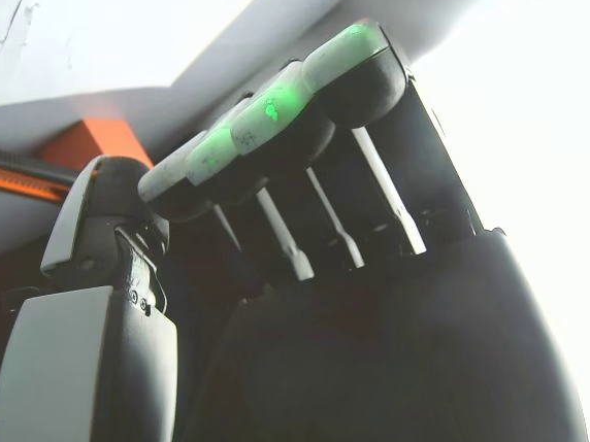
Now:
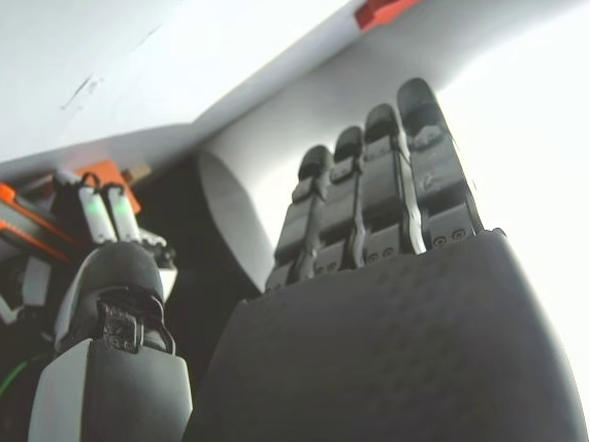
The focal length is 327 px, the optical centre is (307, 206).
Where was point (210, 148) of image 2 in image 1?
[201, 126]
